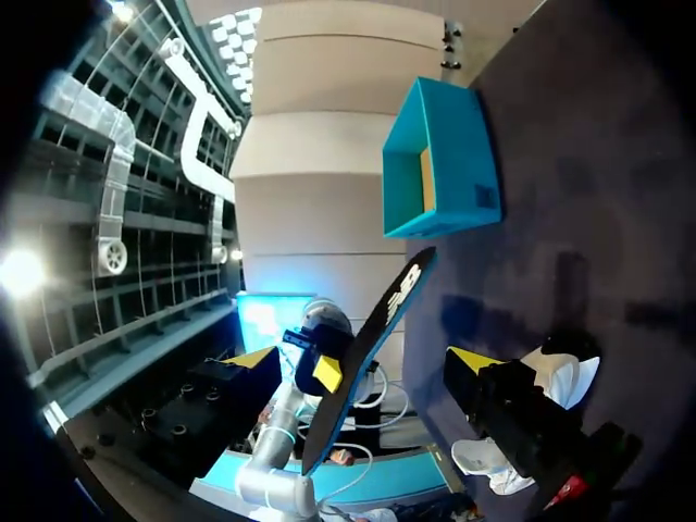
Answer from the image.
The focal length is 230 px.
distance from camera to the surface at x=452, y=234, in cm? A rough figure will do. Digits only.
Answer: 54
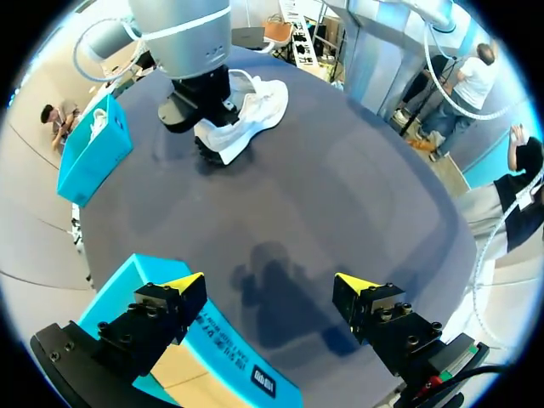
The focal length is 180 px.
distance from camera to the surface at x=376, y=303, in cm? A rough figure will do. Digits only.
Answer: 7
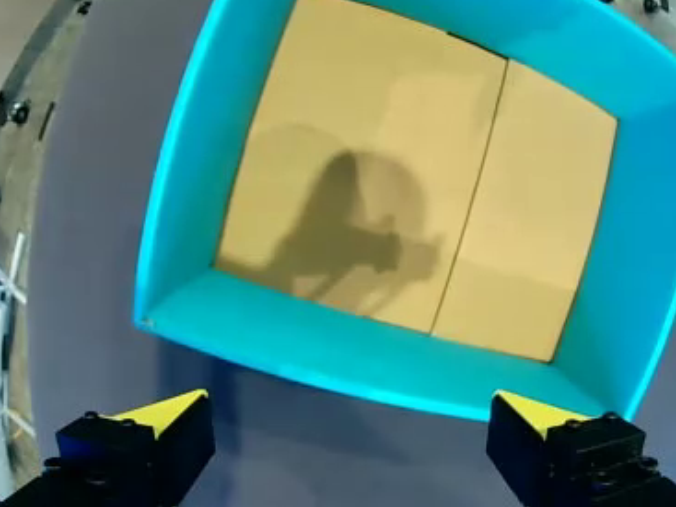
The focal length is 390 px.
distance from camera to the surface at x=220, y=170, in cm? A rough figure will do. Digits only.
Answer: 29
